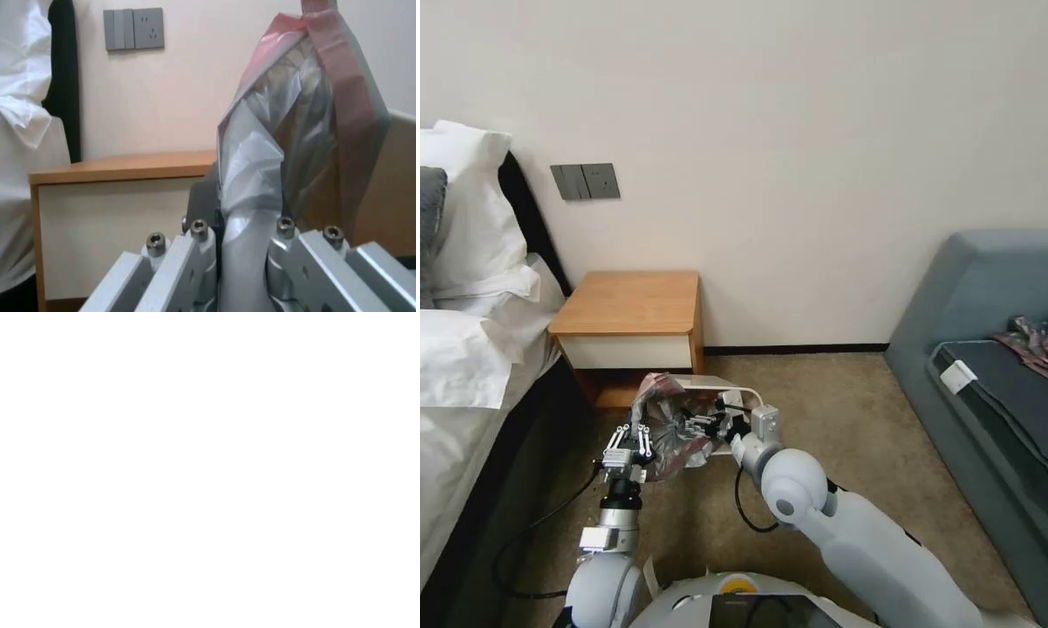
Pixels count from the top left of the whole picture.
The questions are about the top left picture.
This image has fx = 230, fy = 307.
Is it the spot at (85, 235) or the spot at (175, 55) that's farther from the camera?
It's the spot at (175, 55).

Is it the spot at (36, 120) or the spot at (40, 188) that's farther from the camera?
It's the spot at (36, 120).

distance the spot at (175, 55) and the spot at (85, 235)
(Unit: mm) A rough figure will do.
437 mm

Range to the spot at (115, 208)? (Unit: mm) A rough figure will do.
Roughly 375 mm.

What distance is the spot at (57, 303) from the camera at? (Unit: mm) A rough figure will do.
I'd say 411 mm.

